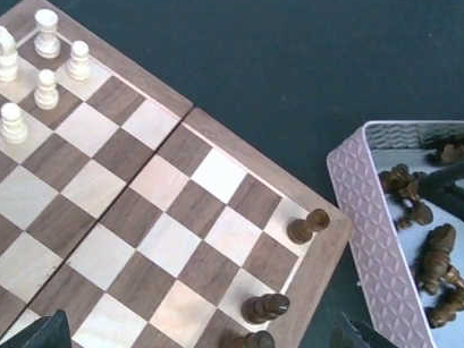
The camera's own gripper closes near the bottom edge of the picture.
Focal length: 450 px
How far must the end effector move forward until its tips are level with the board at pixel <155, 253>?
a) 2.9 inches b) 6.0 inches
b
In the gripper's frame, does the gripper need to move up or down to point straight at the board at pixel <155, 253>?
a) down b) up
a
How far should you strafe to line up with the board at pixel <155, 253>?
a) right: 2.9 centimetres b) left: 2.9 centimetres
b
